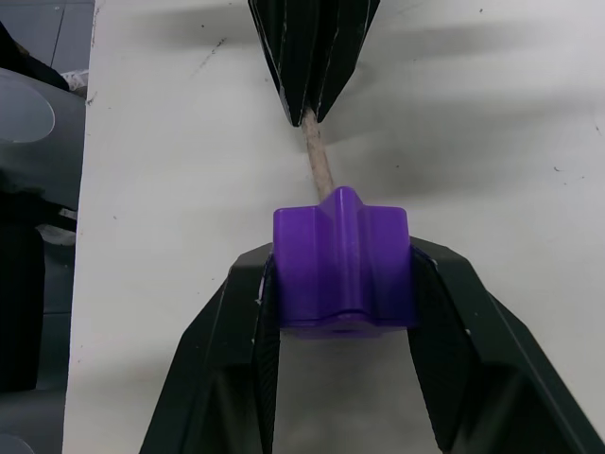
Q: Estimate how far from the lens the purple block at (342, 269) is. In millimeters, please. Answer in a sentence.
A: The depth of the purple block at (342, 269) is 76 mm.
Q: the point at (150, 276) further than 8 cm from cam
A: Yes
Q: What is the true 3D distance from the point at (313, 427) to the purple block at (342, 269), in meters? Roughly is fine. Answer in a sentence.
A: Between the point at (313, 427) and the purple block at (342, 269), the distance is 0.05 m.
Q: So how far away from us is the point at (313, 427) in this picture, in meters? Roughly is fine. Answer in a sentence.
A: In this image, the depth of the point at (313, 427) is roughly 0.09 m.
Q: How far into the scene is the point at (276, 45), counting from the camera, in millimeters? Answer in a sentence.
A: The point at (276, 45) has a depth from the camera of 90 mm.
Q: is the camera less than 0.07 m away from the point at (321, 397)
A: No
